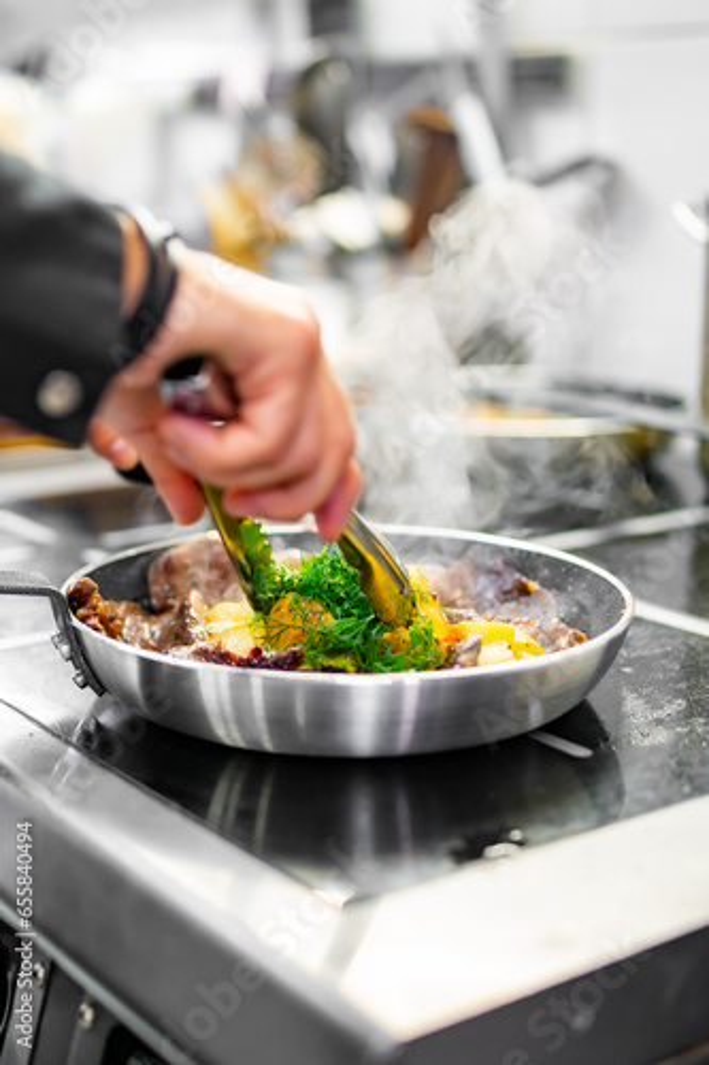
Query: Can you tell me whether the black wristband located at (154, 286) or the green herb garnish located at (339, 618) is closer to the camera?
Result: Closer: the black wristband
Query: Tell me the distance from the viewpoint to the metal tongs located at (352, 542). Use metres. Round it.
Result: 0.90 metres.
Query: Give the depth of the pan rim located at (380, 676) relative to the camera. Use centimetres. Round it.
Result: About 84 centimetres.
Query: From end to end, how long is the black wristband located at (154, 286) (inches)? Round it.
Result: around 2 inches
